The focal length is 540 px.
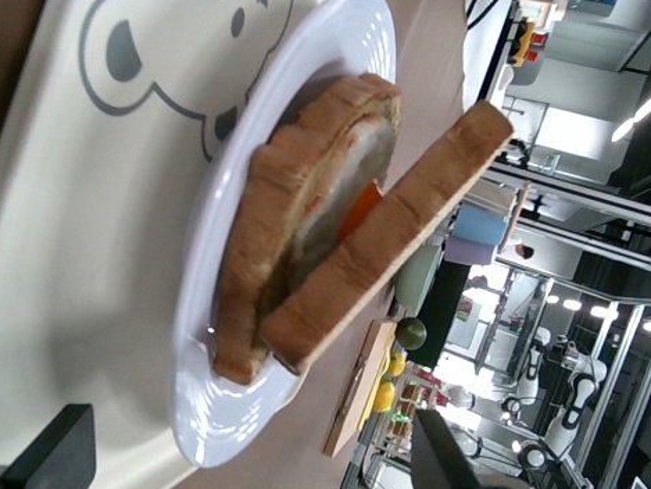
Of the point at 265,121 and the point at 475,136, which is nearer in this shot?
the point at 265,121

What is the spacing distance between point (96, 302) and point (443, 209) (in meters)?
0.13

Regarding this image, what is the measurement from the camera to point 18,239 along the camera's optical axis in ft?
0.44

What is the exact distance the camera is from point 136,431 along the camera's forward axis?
231 millimetres

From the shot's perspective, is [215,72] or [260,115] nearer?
[260,115]

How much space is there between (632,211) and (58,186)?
1409 mm

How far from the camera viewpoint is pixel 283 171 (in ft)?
0.59

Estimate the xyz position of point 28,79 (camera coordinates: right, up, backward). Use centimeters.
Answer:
(-6.9, 3.8, -12.0)

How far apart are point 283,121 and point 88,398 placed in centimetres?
12.5

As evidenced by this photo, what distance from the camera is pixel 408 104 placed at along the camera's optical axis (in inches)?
22.23

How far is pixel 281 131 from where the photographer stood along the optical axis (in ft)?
0.63

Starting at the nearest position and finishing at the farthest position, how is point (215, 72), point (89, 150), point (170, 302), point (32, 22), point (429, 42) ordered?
1. point (32, 22)
2. point (89, 150)
3. point (215, 72)
4. point (170, 302)
5. point (429, 42)

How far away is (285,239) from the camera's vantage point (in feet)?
0.62

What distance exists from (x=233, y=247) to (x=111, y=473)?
116 mm

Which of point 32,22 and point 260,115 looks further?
point 260,115

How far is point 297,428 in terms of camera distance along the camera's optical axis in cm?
59.5

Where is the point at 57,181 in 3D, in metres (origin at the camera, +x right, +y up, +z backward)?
(-0.072, 0.017, -0.140)

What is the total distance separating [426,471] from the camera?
13.6cm

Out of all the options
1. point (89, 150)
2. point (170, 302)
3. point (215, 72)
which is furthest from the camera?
point (170, 302)

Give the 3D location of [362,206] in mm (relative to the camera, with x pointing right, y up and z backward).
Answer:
(15, 16, -221)

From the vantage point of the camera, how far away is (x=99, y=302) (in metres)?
0.17

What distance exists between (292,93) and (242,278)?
0.07 m

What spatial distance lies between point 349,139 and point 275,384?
0.16 meters
